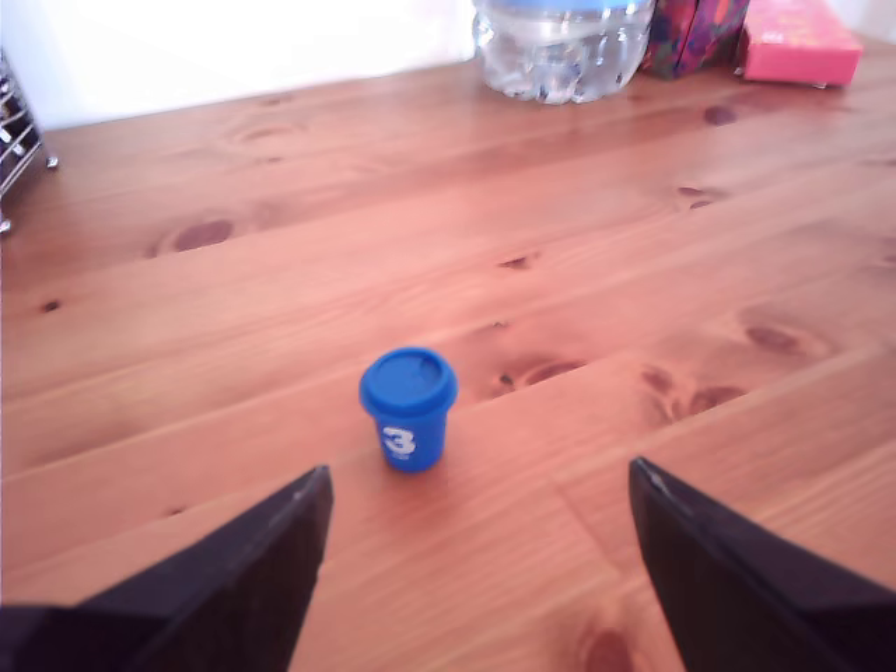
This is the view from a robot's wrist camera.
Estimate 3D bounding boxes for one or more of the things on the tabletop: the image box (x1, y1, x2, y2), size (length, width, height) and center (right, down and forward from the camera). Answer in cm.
1. blue plastic cup: [360, 347, 458, 472]; [3.3, 3.2, 4.3]; [-1.5, 3.2, 24.6] cm

